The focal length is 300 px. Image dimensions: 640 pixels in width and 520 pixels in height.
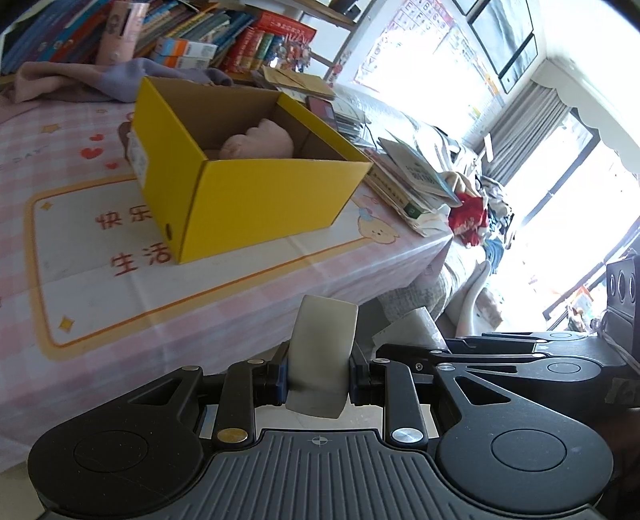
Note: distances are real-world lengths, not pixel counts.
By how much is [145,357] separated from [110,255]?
108 mm

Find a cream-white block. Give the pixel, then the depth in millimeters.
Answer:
(324, 352), 122 millimeters

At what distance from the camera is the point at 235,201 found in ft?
0.823

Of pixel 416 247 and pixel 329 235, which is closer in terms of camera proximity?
pixel 329 235

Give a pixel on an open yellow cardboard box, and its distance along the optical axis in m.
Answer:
(256, 199), 0.269 m

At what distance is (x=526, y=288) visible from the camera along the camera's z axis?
3.286 m

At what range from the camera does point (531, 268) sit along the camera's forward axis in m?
3.171

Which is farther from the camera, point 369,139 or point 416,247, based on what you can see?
point 369,139

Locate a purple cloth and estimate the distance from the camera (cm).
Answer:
(103, 82), 33.7 cm

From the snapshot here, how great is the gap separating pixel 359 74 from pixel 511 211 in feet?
7.647

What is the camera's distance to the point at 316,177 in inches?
11.93

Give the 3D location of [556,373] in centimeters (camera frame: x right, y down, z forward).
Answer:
(11.2, 4.7, 10.4)

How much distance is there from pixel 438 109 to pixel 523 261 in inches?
96.75

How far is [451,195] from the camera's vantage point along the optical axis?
2.040 feet

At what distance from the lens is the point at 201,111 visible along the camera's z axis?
0.351 meters

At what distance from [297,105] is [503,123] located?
3513mm

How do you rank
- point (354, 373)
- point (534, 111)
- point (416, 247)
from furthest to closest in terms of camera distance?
point (534, 111) > point (416, 247) > point (354, 373)

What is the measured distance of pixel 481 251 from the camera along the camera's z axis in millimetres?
1819

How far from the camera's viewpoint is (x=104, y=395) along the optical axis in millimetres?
189

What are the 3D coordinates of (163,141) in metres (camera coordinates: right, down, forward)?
(-0.150, -0.128, 0.234)
